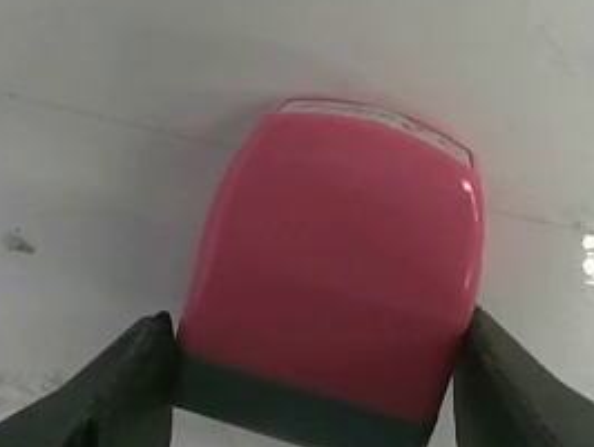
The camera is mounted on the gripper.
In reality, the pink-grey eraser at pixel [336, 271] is 4.2cm wide.
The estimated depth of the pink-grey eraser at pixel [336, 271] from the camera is 13.1cm.
